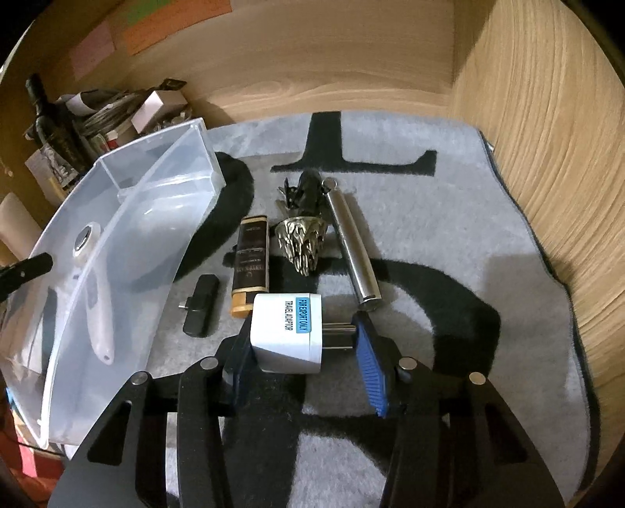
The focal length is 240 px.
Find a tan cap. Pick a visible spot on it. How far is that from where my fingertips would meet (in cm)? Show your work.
Where the fingertips would meet: pixel (308, 326), depth ≈ 12.9 cm
Tan cap: pixel (243, 303), depth ≈ 13.6 cm
Forward = object depth - fingertip depth = 13.6 - 12.9 = 0.7 cm
Right of the fingertips ≈ -3.8 cm
Down from the fingertips ≈ -1.1 cm
Total distance = sqrt(forward^2 + right^2 + down^2) = sqrt(0.7^2 + (-3.8)^2 + (-1.1)^2) = 4.0 cm
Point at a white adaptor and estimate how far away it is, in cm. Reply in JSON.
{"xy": [287, 332], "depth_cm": 9.4}
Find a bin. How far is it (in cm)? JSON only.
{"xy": [129, 242], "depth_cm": 11.5}
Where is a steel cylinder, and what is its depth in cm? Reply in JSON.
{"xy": [356, 250], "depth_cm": 14.5}
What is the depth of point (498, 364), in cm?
9.8
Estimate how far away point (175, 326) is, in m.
0.141
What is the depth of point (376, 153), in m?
0.229
